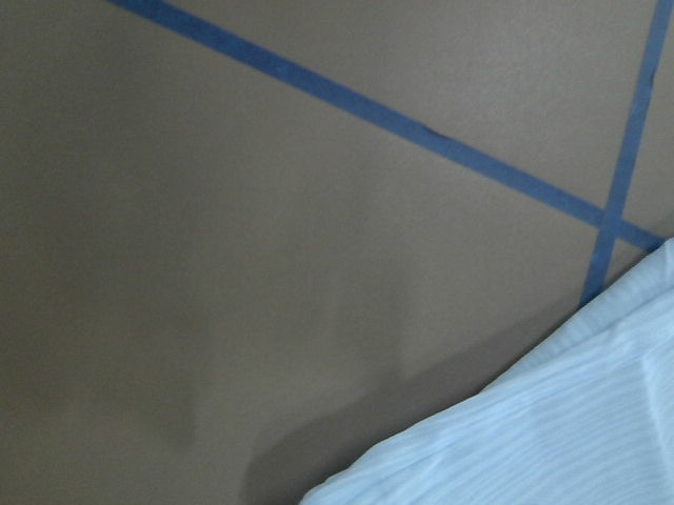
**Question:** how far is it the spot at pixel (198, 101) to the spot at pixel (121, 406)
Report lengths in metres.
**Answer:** Around 0.12 m, point to point.

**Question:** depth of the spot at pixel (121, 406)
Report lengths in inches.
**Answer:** It's roughly 7 in from the lens.

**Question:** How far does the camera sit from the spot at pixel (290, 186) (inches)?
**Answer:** I'd say 8 in.

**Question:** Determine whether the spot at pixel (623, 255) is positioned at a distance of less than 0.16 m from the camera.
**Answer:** nope

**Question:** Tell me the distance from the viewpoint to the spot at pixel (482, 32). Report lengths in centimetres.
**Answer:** That's 22 cm.

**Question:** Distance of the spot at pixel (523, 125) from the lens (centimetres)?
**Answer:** About 22 cm.

